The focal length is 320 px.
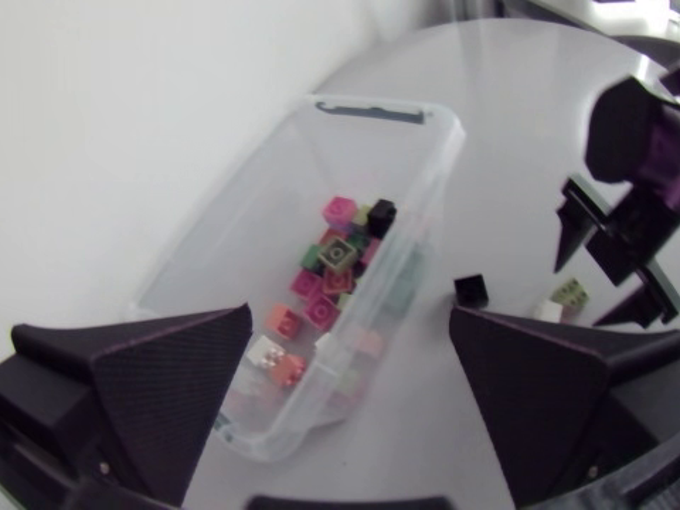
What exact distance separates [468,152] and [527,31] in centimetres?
51.6

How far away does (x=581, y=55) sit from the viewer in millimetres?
461

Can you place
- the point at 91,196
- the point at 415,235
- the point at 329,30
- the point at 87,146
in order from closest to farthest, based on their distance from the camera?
the point at 415,235 → the point at 87,146 → the point at 91,196 → the point at 329,30

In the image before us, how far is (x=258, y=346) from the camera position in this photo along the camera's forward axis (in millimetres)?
337

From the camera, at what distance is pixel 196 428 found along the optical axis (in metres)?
0.071

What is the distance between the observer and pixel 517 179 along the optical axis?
14.76 inches

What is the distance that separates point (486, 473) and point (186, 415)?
29.2 centimetres

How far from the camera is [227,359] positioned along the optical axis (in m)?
0.091

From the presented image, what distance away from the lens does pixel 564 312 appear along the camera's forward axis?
0.878 ft

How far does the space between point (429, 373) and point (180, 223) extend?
47.4 cm

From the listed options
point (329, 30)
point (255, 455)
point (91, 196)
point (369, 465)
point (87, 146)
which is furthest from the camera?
point (329, 30)

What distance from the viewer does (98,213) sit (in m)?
0.392

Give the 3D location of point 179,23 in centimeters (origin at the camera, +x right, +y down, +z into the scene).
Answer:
(-26.3, -36.3, 36.6)

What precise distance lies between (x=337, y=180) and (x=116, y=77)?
14.56 inches

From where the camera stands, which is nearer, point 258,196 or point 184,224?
point 258,196

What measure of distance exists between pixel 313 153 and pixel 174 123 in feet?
0.914

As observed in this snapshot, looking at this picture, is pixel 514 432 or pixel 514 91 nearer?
pixel 514 432

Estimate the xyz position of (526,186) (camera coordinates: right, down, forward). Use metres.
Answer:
(0.245, -0.087, 0.365)

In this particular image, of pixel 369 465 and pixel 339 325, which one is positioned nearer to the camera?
pixel 339 325

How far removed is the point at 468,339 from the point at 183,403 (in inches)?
3.43

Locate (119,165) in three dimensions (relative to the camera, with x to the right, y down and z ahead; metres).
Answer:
(-0.342, -0.131, 0.397)

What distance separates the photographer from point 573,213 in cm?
23.1

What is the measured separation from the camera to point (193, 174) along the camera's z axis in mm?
515
